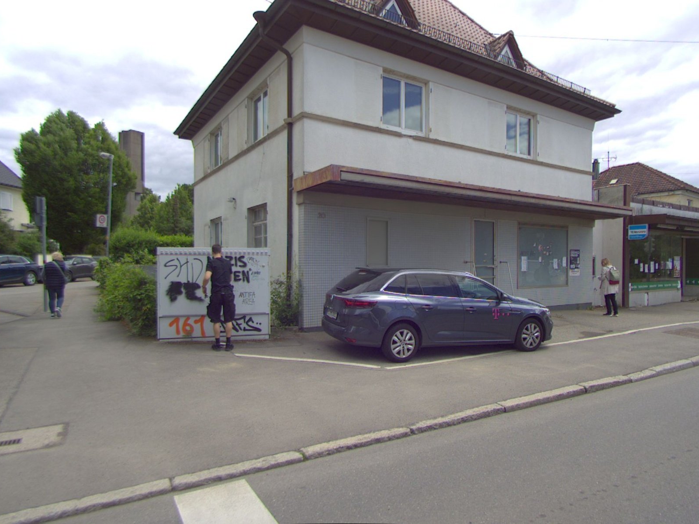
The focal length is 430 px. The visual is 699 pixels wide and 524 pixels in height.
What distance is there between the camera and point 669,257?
61.2ft

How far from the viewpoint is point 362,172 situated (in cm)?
811

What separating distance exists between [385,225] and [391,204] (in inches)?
19.8

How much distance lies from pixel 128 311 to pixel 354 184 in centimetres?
509

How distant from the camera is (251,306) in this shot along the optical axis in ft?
26.5

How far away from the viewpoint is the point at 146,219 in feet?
218

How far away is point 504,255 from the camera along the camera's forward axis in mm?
12477

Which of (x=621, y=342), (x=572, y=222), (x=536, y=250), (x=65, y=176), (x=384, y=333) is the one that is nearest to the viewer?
(x=384, y=333)

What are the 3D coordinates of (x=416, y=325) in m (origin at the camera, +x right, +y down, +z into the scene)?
(1.11, 1.02, 7.13)

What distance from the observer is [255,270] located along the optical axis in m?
8.09

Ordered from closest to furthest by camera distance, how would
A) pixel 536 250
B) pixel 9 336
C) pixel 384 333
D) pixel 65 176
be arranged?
pixel 384 333, pixel 9 336, pixel 536 250, pixel 65 176

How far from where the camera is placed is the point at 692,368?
7.22 m

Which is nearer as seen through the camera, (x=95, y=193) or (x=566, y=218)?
(x=566, y=218)

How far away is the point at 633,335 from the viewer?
9602 millimetres

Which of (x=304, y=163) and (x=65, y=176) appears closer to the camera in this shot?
(x=304, y=163)

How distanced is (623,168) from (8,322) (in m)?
46.1

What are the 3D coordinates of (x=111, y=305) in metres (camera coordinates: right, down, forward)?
(-5.51, 0.97, 9.91)

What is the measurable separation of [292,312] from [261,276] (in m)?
1.39

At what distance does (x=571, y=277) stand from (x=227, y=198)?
11337 mm

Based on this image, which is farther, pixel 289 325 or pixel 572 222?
pixel 572 222

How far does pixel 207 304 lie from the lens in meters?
7.10

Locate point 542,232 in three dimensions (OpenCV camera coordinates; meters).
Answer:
(6.05, -0.87, 13.50)

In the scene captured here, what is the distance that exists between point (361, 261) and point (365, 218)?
3.05ft
